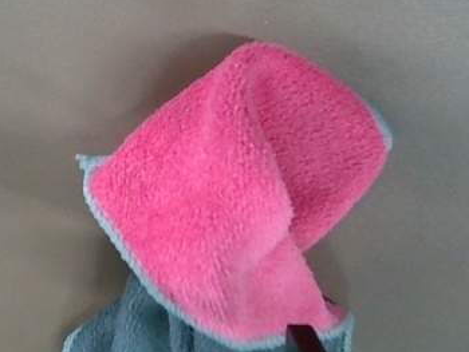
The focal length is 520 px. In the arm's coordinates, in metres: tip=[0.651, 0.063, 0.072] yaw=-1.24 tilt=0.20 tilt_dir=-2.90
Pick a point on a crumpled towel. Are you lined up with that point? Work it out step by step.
Crumpled towel: pixel (241, 196)
Going straight down, the gripper lands at: (142, 294)
Gap right in the picture ≈ 0.034 m
Gap up in the picture ≈ 0.037 m
Picture right, in the arm's axes = (cos(yaw), sin(yaw)) = (cos(-1.24), sin(-1.24)) = (0.325, -0.946)
Picture up, in the arm's axes = (-sin(yaw), cos(yaw)) = (0.946, 0.325)
Move = gap right * picture right + gap up * picture up = 0.034 * (0.325, -0.946) + 0.037 * (0.946, 0.325) = (0.046, -0.020) m
Goal = tip + move = (0.651, 0.063) + (0.046, -0.020) = (0.697, 0.043) m
Distance to move = sqrt(0.046^2 + (-0.020)^2) = 0.050 m
Lined up (within 0.02 m)? 0.050 >= 0.02, so no
